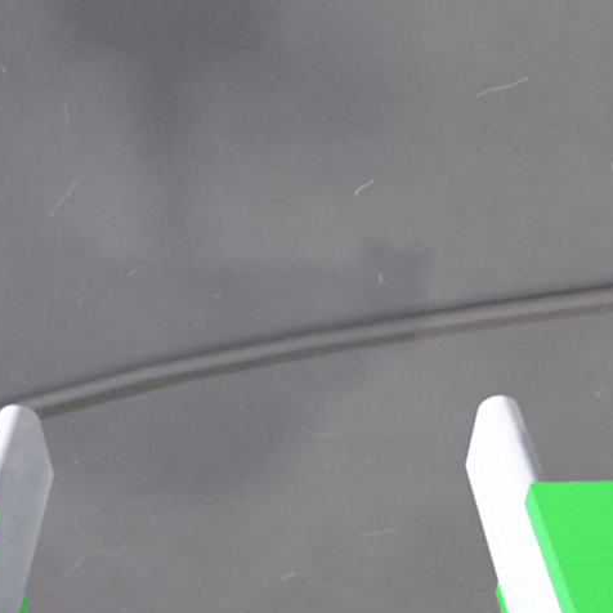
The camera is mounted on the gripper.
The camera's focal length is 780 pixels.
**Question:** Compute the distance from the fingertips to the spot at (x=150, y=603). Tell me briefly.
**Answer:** 19.6 cm, roughly.

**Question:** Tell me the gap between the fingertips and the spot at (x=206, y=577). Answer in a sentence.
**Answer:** The spot at (x=206, y=577) is 17.5 cm away.

